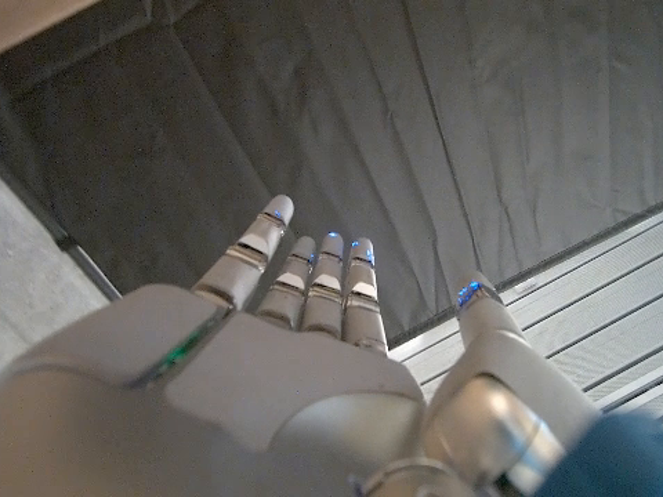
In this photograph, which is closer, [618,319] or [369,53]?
[369,53]

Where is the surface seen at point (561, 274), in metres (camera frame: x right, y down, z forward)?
(1.067, 0.109, 1.301)

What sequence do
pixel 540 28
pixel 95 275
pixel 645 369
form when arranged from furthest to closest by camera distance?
pixel 645 369 > pixel 95 275 > pixel 540 28

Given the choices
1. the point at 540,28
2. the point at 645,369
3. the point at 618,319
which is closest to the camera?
the point at 540,28

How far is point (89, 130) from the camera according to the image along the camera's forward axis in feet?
1.991

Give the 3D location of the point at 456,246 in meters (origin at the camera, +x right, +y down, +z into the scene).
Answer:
(0.303, -0.004, 0.711)

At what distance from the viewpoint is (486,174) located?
0.661 metres

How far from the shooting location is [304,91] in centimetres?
59.8

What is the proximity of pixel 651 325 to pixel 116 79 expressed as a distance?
6.250ft

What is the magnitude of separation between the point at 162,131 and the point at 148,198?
12.0 centimetres

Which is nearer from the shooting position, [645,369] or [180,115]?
[180,115]

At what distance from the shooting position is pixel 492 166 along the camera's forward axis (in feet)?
2.153

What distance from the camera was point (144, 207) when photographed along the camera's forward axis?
2.136 ft

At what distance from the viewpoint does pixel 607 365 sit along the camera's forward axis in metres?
1.150

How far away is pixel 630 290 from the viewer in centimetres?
120.9

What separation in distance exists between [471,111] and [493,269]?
0.357 metres

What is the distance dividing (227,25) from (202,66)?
0.251 ft

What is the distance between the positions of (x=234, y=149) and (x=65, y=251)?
1.213 ft

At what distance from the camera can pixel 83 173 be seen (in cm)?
62.8

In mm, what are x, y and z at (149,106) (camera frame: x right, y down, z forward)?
(-311, -228, 597)

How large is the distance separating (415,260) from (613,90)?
0.554 m

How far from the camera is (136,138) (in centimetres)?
61.3

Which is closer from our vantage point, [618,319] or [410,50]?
[410,50]
